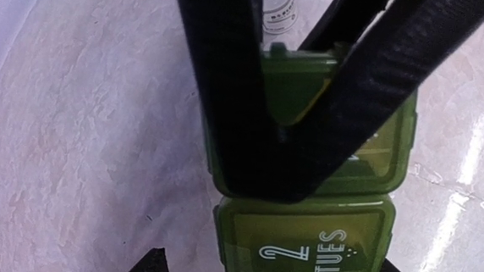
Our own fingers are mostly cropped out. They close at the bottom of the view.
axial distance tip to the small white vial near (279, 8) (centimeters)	15.4
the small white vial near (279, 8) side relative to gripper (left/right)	right
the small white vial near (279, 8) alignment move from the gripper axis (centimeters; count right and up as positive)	1.5, 6.6
